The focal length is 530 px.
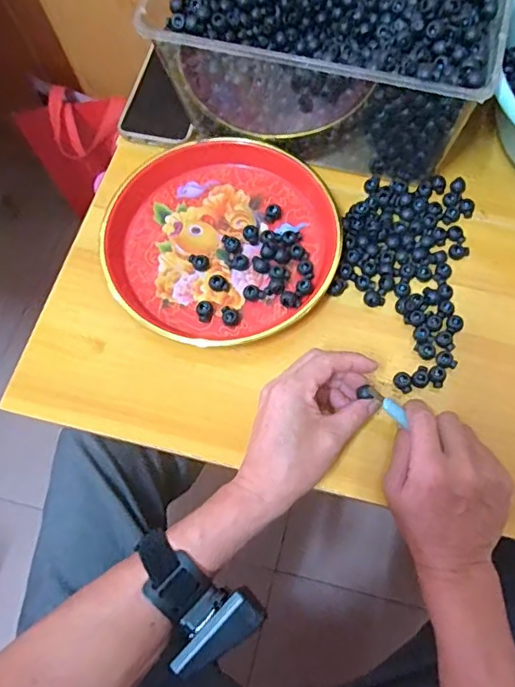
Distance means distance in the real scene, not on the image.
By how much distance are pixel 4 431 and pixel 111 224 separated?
0.583 metres

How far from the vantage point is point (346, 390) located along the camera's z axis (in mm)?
445

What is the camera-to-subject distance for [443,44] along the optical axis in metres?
0.423

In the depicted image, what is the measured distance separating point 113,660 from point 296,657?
0.565 meters

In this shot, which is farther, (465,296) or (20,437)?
(20,437)

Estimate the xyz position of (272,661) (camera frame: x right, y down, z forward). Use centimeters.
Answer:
(2.5, 48.6, 80.8)

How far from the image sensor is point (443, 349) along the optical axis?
46.5 centimetres

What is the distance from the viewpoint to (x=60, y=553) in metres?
0.546

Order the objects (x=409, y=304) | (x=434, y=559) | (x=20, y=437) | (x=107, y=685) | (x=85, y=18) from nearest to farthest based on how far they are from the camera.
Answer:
(x=107, y=685) → (x=434, y=559) → (x=409, y=304) → (x=85, y=18) → (x=20, y=437)

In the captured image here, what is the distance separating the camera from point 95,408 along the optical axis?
1.576 feet

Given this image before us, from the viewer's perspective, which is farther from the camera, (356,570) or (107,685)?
(356,570)

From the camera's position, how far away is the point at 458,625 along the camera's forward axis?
35.9cm

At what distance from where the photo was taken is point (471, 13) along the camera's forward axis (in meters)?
0.430

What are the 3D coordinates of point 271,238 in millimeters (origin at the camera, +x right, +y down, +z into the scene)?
(15, -99, 508)

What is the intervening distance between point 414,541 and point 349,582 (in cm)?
50.1

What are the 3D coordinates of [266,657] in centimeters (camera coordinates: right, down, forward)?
(1.6, 48.2, 81.1)

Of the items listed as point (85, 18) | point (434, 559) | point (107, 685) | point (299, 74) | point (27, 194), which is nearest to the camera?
point (107, 685)

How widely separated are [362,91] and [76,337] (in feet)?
1.063

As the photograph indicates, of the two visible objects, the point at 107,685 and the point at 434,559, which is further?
the point at 434,559

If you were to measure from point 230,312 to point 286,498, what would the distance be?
0.595 feet

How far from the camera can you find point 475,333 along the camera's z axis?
0.467 metres

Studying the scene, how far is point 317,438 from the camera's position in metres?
0.393

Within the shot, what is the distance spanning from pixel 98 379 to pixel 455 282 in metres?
0.339
